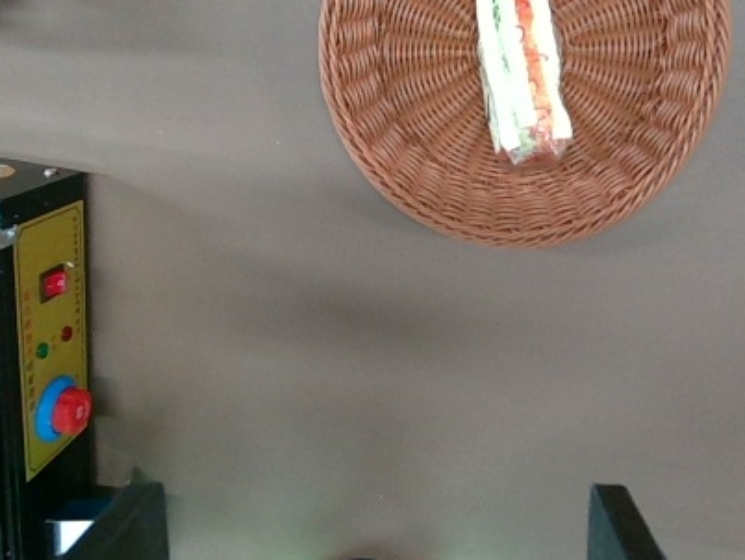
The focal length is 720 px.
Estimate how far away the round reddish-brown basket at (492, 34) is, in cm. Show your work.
True span ~ 28.8 cm
Edges: (321, 34), (729, 34)
Span in pixels = 729 - 321 = 408 px
Distance from the camera = focal length * true span / span in pixels = 720 * 28.8 / 408 = 50.8 cm
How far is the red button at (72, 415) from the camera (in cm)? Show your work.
True span ~ 4.1 cm
Edges: (72, 388), (72, 434)
Span in pixels = 434 - 388 = 46 px
Distance from the camera = focal length * true span / span in pixels = 720 * 4.1 / 46 = 64.2 cm
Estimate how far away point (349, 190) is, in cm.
61.1
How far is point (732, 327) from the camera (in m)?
0.618
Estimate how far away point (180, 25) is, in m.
0.582
